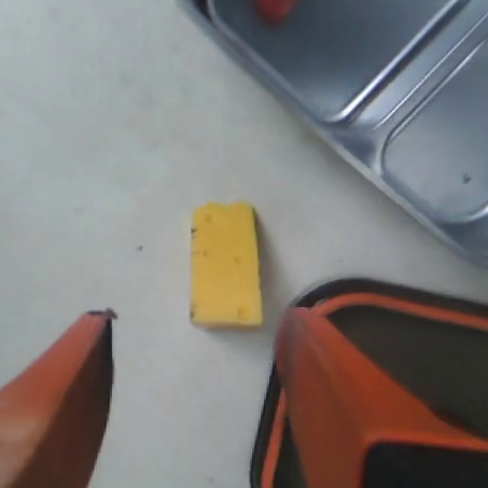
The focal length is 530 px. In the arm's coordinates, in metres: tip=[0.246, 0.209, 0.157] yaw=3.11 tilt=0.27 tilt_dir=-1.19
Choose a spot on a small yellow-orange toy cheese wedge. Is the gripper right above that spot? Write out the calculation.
Small yellow-orange toy cheese wedge: pixel (225, 280)
Spot straight below the gripper: (230, 241)
Gap right in the picture ≈ -0.001 m
Gap up in the picture ≈ -0.017 m
Picture right, in the arm's axes = (cos(yaw), sin(yaw)) = (cos(3.11), sin(3.11)) = (-1.000, 0.032)
Picture up, in the arm's axes = (-sin(yaw), cos(yaw)) = (-0.032, -1.000)
Move = gap right × picture right + gap up × picture up = -0.001 × (-1.000, 0.032) + (-0.017) × (-0.032, -1.000) = (0.002, 0.017) m
Goal = tip + move = (0.246, 0.209) + (0.002, 0.017) = (0.248, 0.226) m
Distance to move = √(0.002² + 0.017²) = 0.017 m
Lined up (within 0.02 m)? 0.017 < 0.02, so yes
